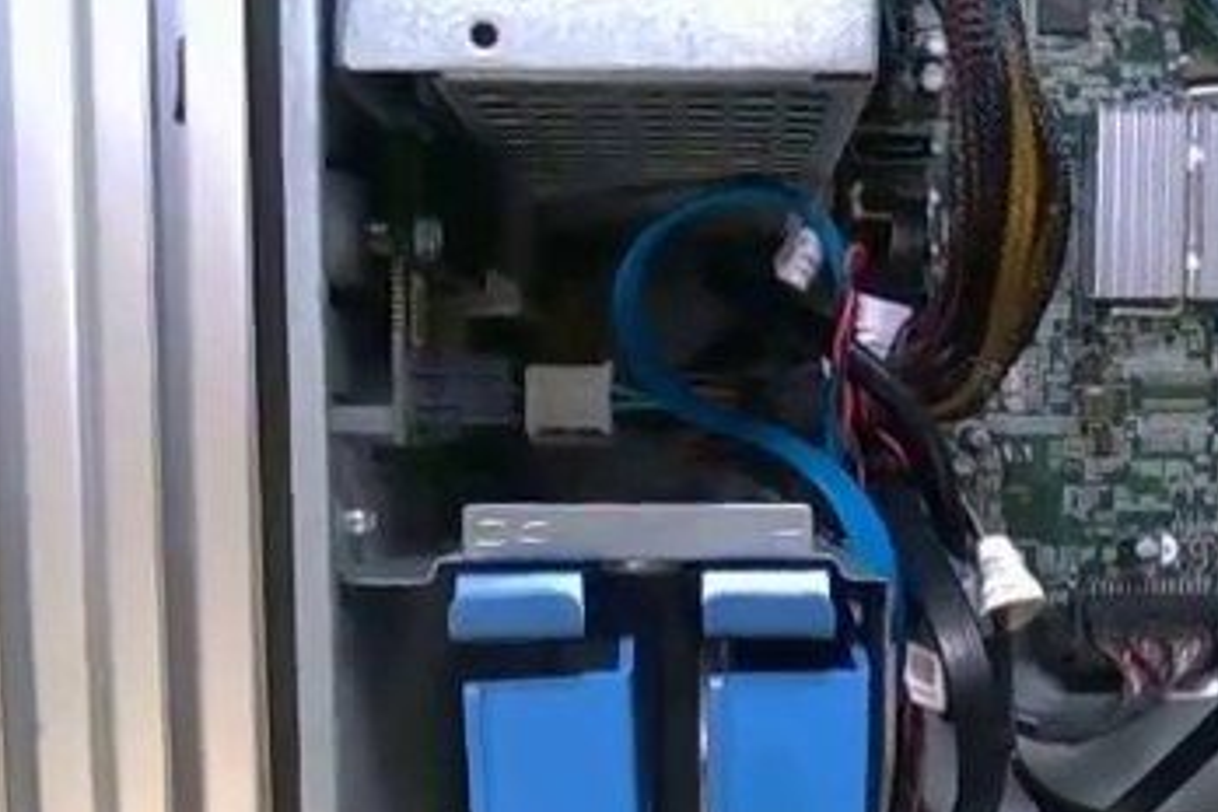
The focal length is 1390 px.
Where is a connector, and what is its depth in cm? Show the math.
Location: (1013, 593)
Endpoints: (978, 545), (1025, 623)
Size in the image = √((1025 - 978)² + (623 - 545)²) = 91 px
Physical size ≈ 1.6 cm
Distance = focal length · physical size / size in the image = 1390 · 1.6 / 91 = 24.4 cm
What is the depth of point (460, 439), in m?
0.203
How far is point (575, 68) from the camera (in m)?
0.159
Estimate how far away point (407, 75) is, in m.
0.160
